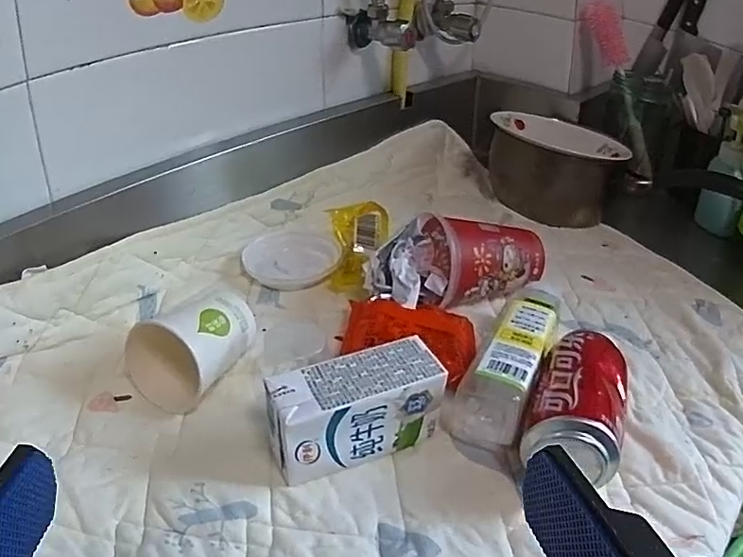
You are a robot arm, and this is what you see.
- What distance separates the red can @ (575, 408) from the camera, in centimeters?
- 31.0 cm.
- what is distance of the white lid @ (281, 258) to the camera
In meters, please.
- 0.569 m.
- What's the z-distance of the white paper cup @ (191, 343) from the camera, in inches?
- 15.0 in.
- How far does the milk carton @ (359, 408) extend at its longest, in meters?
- 0.111 m.
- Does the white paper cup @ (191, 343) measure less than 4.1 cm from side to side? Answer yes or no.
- No.
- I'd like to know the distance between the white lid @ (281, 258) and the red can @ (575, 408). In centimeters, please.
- 32.8 cm.
